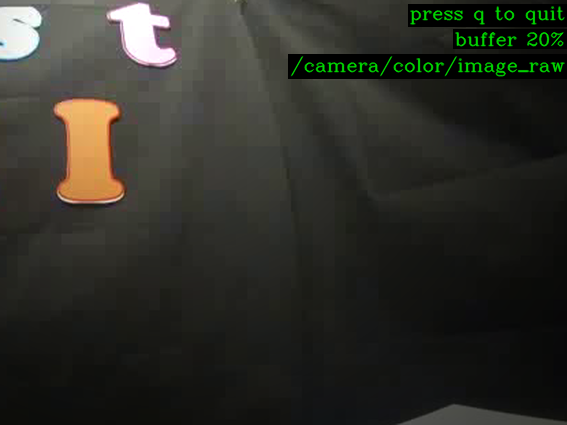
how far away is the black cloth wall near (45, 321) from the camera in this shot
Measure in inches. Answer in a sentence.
The black cloth wall near (45, 321) has a depth from the camera of 37.2 inches.
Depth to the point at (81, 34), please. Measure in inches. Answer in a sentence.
In this image, the depth of the point at (81, 34) is roughly 46.6 inches.
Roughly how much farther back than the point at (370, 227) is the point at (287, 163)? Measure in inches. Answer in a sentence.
The depth gap between the point at (370, 227) and the farther point at (287, 163) is 7.3 inches.
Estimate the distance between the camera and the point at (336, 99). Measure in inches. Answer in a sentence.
In camera coordinates, the point at (336, 99) has a depth of 49.4 inches.
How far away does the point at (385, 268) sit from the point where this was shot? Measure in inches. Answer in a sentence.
The distance from the camera to the point at (385, 268) is 44.0 inches.
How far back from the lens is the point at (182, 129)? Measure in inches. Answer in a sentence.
Measured from the camera, the point at (182, 129) is 48.7 inches away.
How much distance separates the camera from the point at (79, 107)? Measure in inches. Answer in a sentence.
The point at (79, 107) lies at roughly 44.0 inches from the camera.
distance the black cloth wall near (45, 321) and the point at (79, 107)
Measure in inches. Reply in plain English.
Straight-line distance, the black cloth wall near (45, 321) to the point at (79, 107): 26.7 inches.
